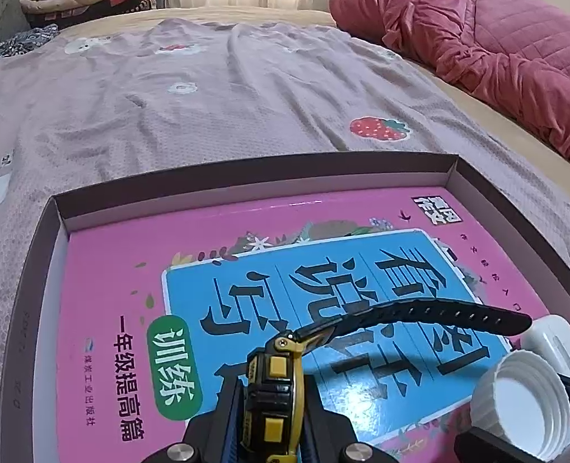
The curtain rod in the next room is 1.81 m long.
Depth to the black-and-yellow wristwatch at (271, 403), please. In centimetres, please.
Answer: 8.4
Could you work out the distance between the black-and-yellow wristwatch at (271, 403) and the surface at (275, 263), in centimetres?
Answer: 10.3
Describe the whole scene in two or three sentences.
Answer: A shallow, dark-rimmed box sits on a pale sheet decorated with strawberries, with a pink quilted cover off to the upper right. Inside the box is a pink and blue book with Chinese writing on its cover. A black-and-yellow watch with a dark strap is in front of the book, and white ridged plastic items are at the right.
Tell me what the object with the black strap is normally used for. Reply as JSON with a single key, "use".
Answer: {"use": "telling the time"}
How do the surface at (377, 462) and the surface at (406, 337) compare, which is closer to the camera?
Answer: surface at (377, 462)
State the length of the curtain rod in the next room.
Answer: 1.81 m
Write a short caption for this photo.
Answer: A watch and a Chinese-language book in a shallow box on a bed.
